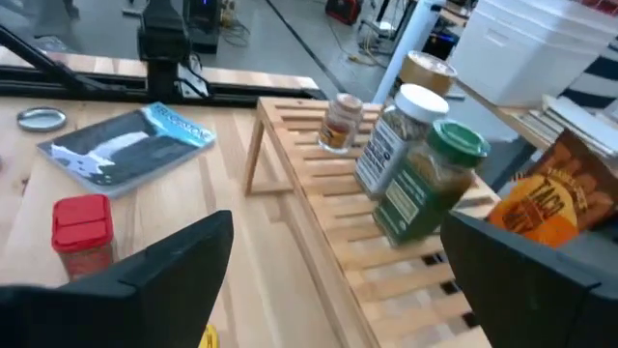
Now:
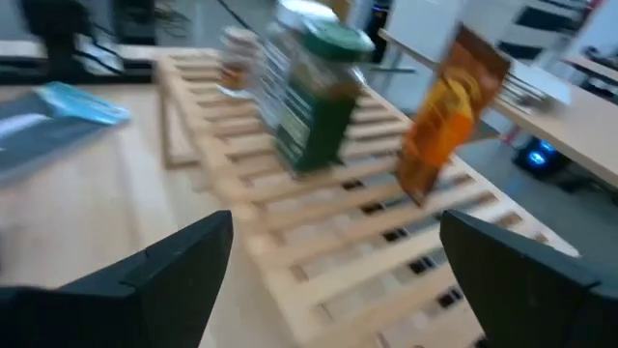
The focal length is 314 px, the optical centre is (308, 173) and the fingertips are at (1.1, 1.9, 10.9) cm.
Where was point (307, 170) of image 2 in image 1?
[405, 240]
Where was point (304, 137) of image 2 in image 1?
[411, 215]
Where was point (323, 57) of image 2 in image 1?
[445, 157]
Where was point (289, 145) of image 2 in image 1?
[394, 218]
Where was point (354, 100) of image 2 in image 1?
[464, 191]
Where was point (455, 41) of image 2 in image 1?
[557, 140]
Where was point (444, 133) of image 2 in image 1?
[544, 230]
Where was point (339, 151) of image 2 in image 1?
[436, 228]
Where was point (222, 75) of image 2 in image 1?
[325, 134]
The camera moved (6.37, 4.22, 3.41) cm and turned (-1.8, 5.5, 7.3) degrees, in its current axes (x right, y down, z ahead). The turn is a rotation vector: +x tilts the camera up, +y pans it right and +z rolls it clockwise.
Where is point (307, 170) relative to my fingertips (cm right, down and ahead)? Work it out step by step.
Same point in image 1: (405, 240)
Lens distortion: small
Corrected for the turn = (405, 240) rotated by (1.8, -5.5, -7.3) degrees = (379, 218)
Parallax in x = 379 - 307 = 72 px
Pixels from centre = 379 - 308 = 71 px
Depth = (focal length * move right - pixels from centre * move ahead) / parallax = (314 * 6.37 - 71 * 3.41) / 72 = (2000.18 - 242.11) / 72 = 1758.07 / 72 = 24.4 cm
Right of the camera = (x - centre x) * depth / focal length = (307 - 308) * 24.4 / 314 = -0.1 cm
Down from the camera = (y - centre y) * depth / focal length = (170 - 173) * 24.4 / 314 = -0.2 cm
Offset = (right, down, depth) - fingertips = (-0.1, -0.2, 24.4) - (1.1, 1.9, 10.9) = (-1.2, -2.1, 13.5) cm
Between the fingers? no
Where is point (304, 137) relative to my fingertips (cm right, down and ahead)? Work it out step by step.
Same point in image 1: (411, 215)
Lens distortion: small
Corrected for the turn = (411, 215) rotated by (1.8, -5.5, -7.3) degrees = (382, 193)
Parallax in x = 382 - 304 = 78 px
Pixels from centre = 382 - 308 = 74 px
Depth = (focal length * move right - pixels from centre * move ahead) / parallax = (314 * 6.37 - 74 * 3.41) / 78 = (2000.18 - 252.34) / 78 = 1747.84 / 78 = 22.4 cm
Right of the camera = (x - centre x) * depth / focal length = (304 - 308) * 22.4 / 314 = -0.3 cm
Down from the camera = (y - centre y) * depth / focal length = (137 - 173) * 22.4 / 314 = -2.6 cm
Offset = (right, down, depth) - fingertips = (-0.3, -2.6, 22.4) - (1.1, 1.9, 10.9) = (-1.4, -4.5, 11.5) cm
Between the fingers? no
